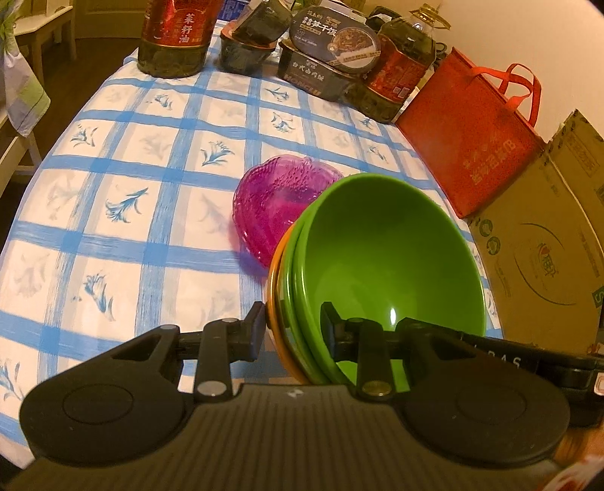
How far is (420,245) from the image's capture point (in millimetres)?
198

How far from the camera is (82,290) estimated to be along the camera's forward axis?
239mm

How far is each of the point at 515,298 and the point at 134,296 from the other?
65.8 centimetres

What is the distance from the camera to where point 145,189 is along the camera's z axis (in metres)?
0.331

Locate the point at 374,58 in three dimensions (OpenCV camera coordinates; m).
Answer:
(0.185, -0.416, 0.533)

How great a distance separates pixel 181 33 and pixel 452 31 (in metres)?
1.713

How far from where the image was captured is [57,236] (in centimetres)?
25.0

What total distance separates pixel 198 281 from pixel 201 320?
4.5cm

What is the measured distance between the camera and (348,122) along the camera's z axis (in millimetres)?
611

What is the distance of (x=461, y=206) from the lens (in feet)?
1.940

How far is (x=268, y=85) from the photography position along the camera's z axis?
57.3 centimetres

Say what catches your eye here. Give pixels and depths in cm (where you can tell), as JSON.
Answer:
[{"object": "orange bowl", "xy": [273, 298], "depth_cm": 13.4}, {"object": "cardboard box", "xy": [547, 241]}, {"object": "pink translucent glass dish", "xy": [279, 199]}, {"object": "red tote bag", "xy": [471, 125], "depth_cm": 51.7}]

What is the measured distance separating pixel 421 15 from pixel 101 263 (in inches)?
31.22

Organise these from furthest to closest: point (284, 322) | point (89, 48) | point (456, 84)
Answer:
1. point (89, 48)
2. point (456, 84)
3. point (284, 322)

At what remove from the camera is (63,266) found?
0.240m

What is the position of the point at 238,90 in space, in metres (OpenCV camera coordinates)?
(-0.116, -0.310, 0.522)

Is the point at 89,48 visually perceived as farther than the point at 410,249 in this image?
Yes

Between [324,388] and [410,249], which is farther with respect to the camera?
[410,249]
